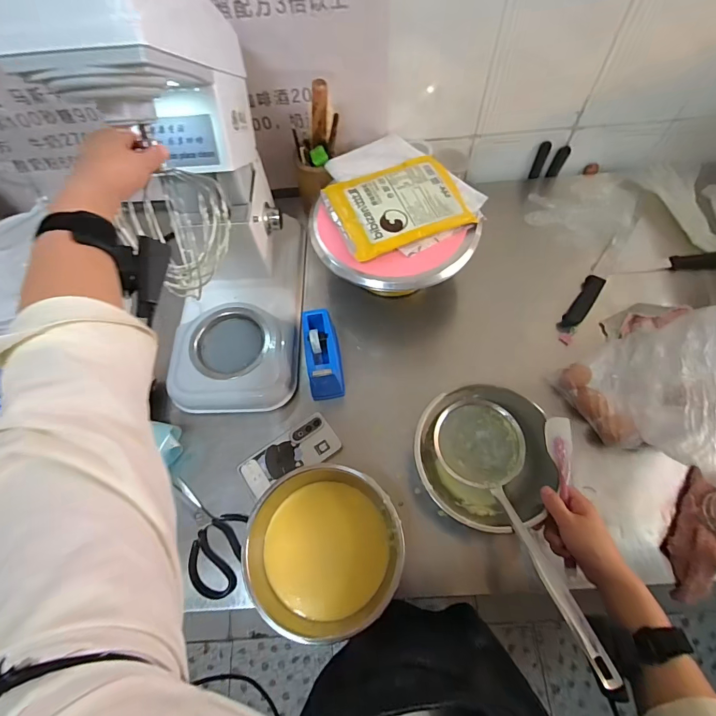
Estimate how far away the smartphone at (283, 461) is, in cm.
64.7
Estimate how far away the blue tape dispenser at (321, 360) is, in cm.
68.1
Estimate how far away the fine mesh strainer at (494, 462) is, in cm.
51.7
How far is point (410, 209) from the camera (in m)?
0.680
